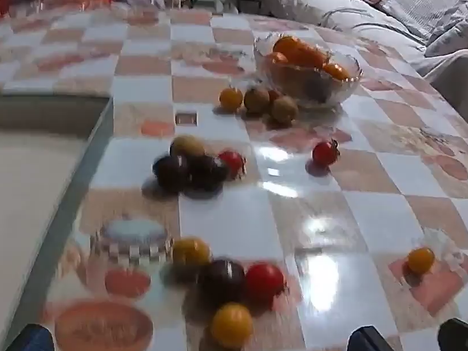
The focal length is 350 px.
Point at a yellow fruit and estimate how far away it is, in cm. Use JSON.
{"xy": [231, 324], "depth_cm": 16.5}
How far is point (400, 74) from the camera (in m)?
0.48
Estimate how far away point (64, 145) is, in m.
0.29
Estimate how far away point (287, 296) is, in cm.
19.6
